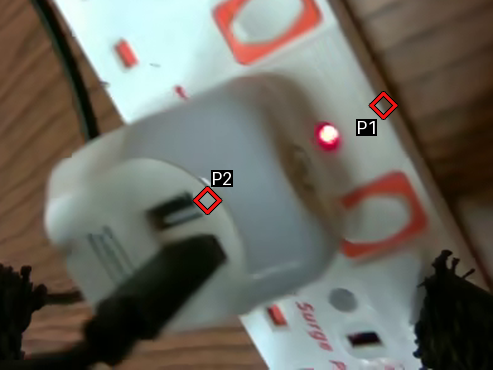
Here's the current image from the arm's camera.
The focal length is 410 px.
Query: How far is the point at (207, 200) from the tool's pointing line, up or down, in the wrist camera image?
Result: Up: 31 millimetres
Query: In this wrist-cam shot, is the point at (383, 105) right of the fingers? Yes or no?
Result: Yes
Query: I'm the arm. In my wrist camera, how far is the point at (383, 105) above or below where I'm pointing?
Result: Up: 38 millimetres
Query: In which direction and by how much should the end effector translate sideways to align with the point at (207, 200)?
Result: Left: 4 millimetres
